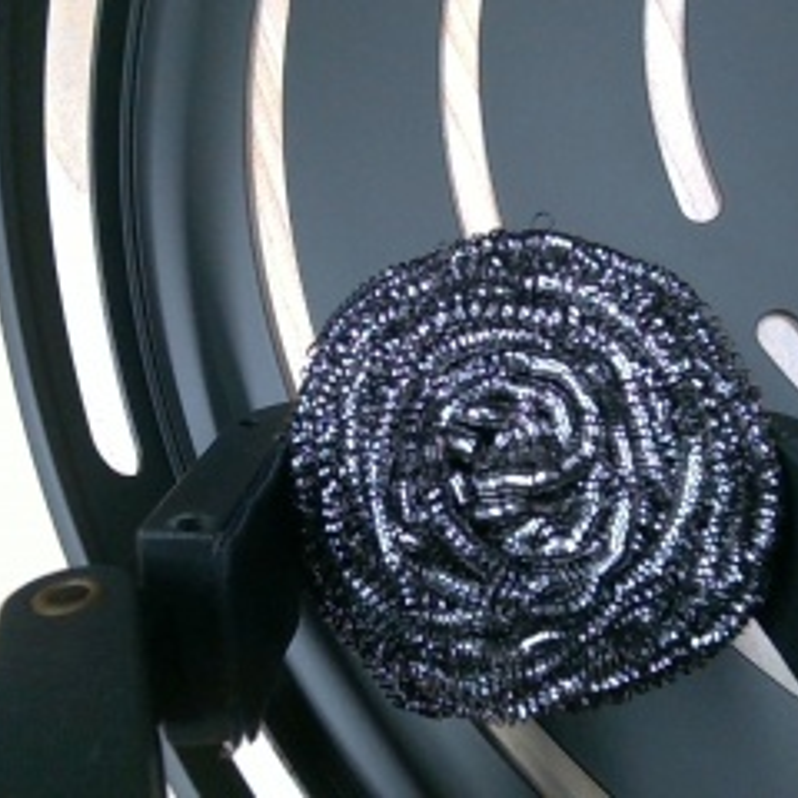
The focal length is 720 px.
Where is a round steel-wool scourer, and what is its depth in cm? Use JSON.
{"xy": [540, 473], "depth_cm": 7.4}
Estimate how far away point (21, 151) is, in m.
0.151
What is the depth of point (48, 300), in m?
0.144
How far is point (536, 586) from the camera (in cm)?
7.2
